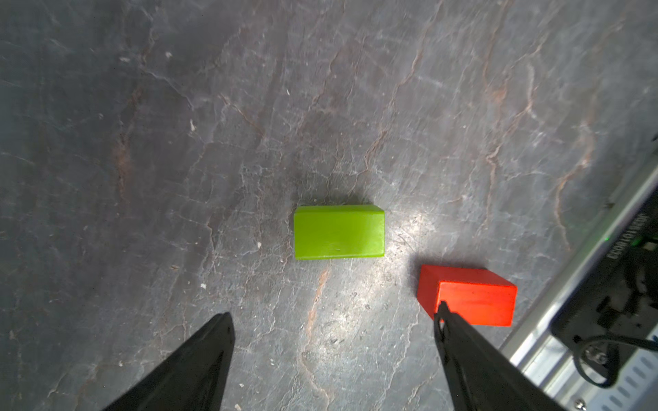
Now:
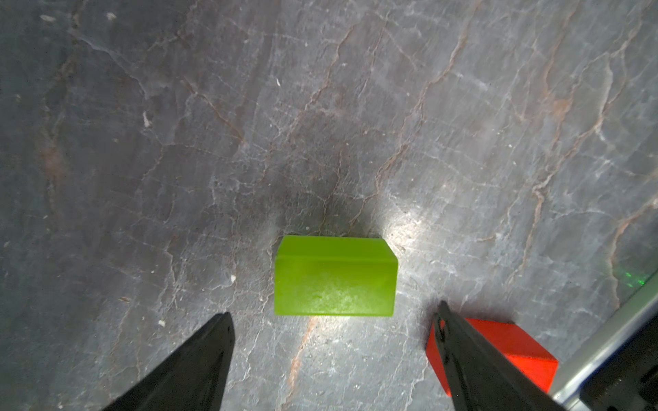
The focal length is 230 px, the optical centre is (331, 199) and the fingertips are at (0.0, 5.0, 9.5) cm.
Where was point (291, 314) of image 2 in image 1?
[307, 259]
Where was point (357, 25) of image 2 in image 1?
[343, 48]
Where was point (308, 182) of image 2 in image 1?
[314, 164]
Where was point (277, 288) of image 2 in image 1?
[294, 248]
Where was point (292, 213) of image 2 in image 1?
[303, 189]
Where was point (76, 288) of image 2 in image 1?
[137, 260]
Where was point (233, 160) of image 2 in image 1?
[257, 151]
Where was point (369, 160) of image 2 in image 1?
[359, 144]
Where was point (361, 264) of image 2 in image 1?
[357, 217]
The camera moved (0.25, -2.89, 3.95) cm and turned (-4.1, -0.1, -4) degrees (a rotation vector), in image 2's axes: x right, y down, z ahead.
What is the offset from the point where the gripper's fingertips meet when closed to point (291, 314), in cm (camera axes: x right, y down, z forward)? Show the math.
Match in image 1: (307, 259)
Lens distortion: small
With the camera's turn undone = (307, 259) rotated by (4.1, 0.1, 4) degrees = (304, 240)
Disparity in y = 240 - 314 = -74 px
Pixels from centre = 240 - 199 = 41 px
Depth = (focal length · move down - pixels from centre · move ahead) / disparity = (230 · (-2.89) - 41 · 3.95) / (-74) = (-664.7 - 161.95) / (-74) = -826.65 / (-74) = 11.2 cm
Right of the camera ≈ -2.0 cm
Down from the camera ≈ 5.2 cm
From the fingertips = (right, down, depth) - fingertips = (-2.0, 5.2, 11.2) - (0.0, 5.0, 9.5) = (-2.0, 0.2, 1.7) cm
Between the fingers? maybe
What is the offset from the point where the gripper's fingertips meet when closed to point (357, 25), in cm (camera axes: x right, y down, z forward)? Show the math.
Match in image 1: (343, 48)
Lens distortion: small
With the camera's turn undone = (343, 48) rotated by (4.1, 0.1, 4) degrees = (356, 25)
Disparity in x = 356 - 357 = -1 px, too small to triangulate
Depth ≈ 11.9 cm
Right of the camera ≈ 1.3 cm
Down from the camera ≈ -8.5 cm
From the fingertips = (right, down, depth) - fingertips = (1.3, -8.5, 11.9) - (0.0, 5.0, 9.5) = (1.3, -13.5, 2.4) cm
Between the fingers? no
